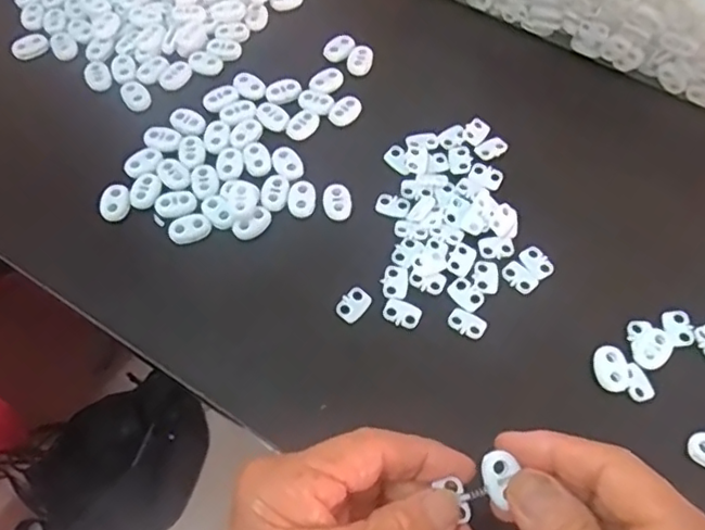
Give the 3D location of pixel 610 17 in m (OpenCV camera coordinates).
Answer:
(0.154, -0.148, 0.389)

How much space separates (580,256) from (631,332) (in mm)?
48

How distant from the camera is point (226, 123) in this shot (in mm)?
387

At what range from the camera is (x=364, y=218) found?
0.358 metres

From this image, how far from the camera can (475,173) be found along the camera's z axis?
374 millimetres

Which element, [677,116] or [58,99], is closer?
[677,116]

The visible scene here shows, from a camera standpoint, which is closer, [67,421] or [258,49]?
[258,49]

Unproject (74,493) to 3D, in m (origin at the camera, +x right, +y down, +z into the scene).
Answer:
(-0.430, 0.353, 1.003)

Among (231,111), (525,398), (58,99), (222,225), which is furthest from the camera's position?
(58,99)

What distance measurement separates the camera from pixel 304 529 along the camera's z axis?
217mm

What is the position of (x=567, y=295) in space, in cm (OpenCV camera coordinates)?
(11.1, 1.6, 33.6)

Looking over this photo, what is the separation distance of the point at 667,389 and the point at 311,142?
232 mm

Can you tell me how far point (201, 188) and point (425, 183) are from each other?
0.127 metres

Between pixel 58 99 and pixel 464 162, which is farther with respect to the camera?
pixel 58 99

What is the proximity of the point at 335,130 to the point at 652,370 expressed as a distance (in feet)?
0.715

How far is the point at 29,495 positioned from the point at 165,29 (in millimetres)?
862

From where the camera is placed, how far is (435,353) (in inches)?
12.68

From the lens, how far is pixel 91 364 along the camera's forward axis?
44.55 inches

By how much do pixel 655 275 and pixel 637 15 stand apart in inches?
6.07

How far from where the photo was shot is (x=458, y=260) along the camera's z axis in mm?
345

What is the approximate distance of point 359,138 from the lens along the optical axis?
1.260 ft

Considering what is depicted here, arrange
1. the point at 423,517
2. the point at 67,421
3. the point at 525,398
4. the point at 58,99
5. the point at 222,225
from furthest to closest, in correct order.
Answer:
the point at 67,421 > the point at 58,99 > the point at 222,225 > the point at 525,398 > the point at 423,517

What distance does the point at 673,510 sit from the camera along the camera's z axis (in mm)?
209
